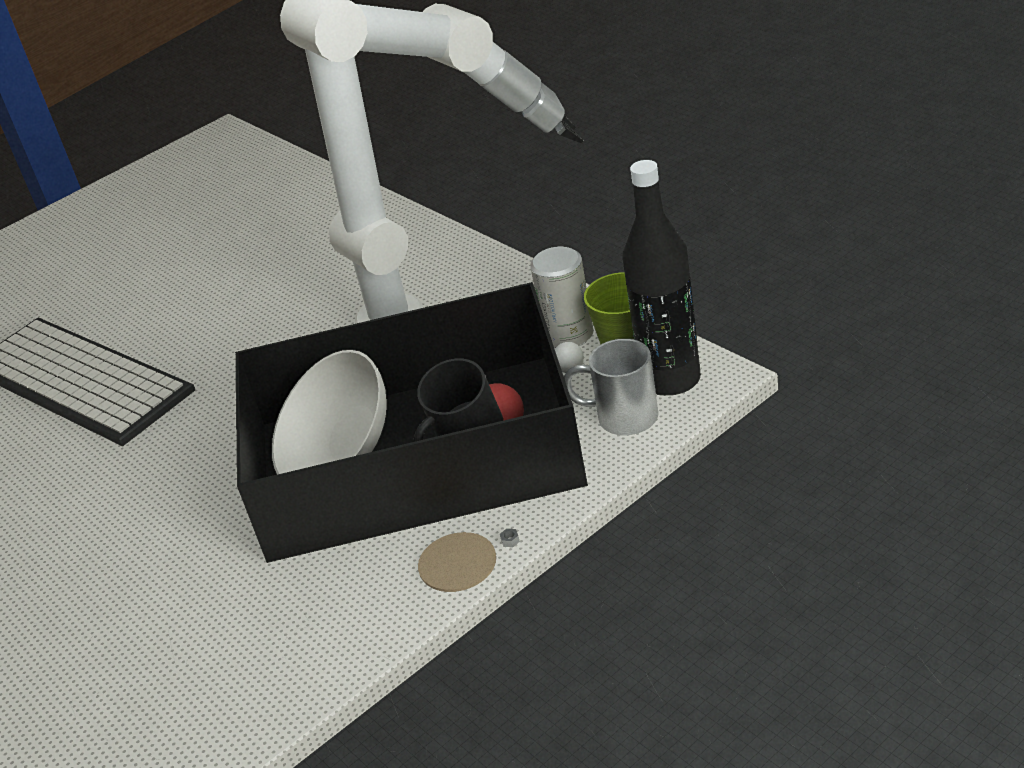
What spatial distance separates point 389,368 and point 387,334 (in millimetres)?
53

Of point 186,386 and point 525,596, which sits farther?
point 525,596

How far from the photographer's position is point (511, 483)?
1617 millimetres

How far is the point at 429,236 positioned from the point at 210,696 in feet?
2.859

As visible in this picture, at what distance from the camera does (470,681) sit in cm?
247.9

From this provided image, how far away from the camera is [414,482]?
1.592 meters

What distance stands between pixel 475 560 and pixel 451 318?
35.1cm

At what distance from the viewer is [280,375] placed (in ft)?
5.865

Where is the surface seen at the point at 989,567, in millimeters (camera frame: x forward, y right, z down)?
(2483, 837, 322)

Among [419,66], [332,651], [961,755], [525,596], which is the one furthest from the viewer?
[419,66]

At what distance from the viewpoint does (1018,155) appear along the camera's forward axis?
3.504 m

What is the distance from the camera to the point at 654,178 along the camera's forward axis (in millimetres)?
1584

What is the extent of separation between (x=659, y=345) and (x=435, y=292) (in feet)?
1.417

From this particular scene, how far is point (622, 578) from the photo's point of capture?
8.565 ft

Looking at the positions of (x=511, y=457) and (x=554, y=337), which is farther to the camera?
(x=554, y=337)

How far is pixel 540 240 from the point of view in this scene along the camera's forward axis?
11.705 ft

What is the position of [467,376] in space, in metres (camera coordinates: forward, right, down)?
(1.655, -0.052, -0.009)
